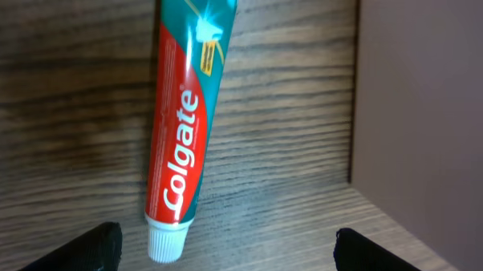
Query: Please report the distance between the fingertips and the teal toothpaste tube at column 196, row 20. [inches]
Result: It measures 3.0 in.
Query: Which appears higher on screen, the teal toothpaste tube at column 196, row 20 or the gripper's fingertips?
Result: In the frame, the teal toothpaste tube at column 196, row 20 appears higher than the gripper's fingertips.
